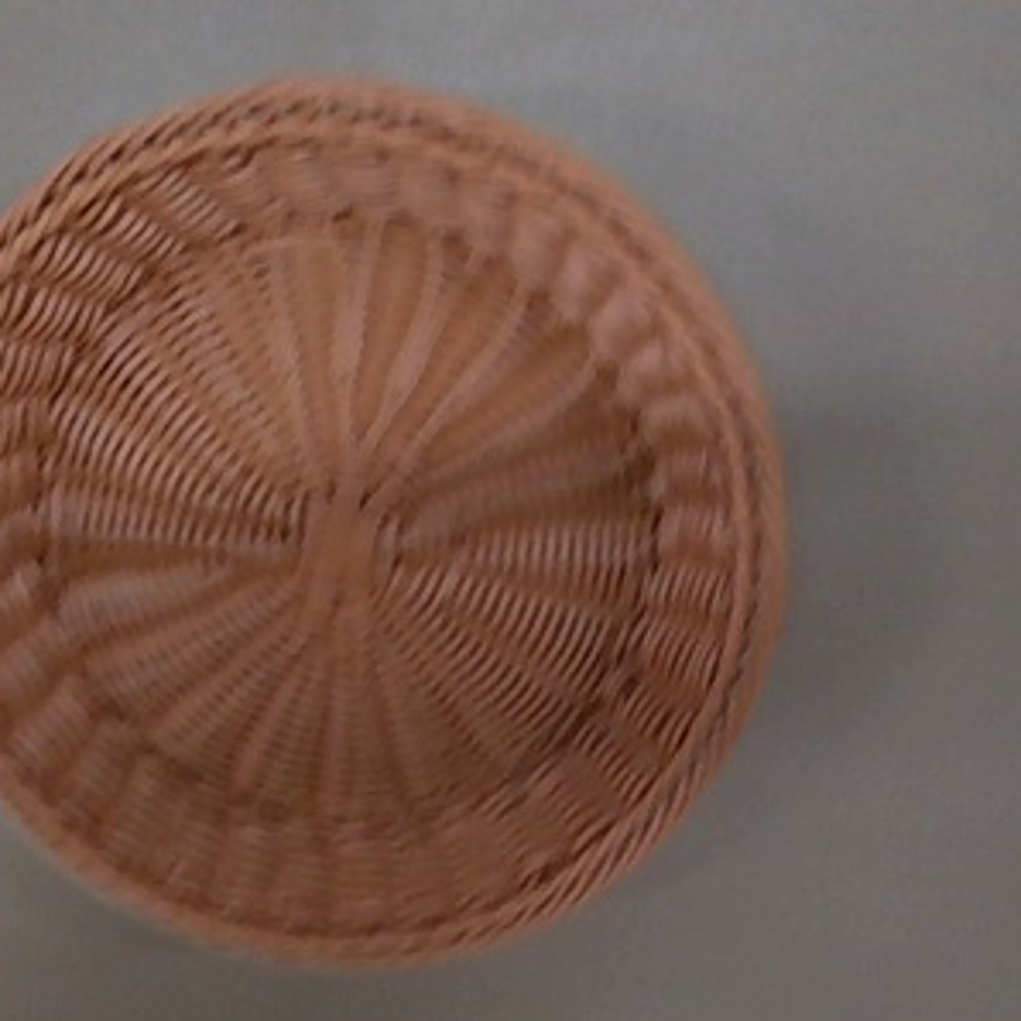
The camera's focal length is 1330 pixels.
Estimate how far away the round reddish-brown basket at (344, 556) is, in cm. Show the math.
Real size ≈ 28.9 cm
Edges: (337, 83), (337, 964)
Size in the image = 964 - 83 = 881 px
Distance from the camera = focal length × real size / size in the image = 1330 × 28.9 / 881 = 43.6 cm
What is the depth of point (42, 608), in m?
0.480
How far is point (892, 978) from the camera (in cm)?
54.2
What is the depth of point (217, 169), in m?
0.399
